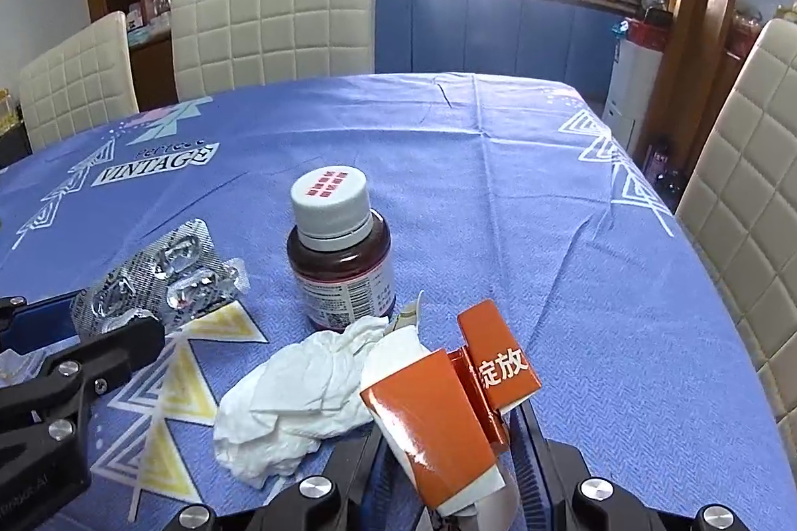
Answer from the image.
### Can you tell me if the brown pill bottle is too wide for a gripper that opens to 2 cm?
yep

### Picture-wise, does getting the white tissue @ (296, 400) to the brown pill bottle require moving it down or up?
up

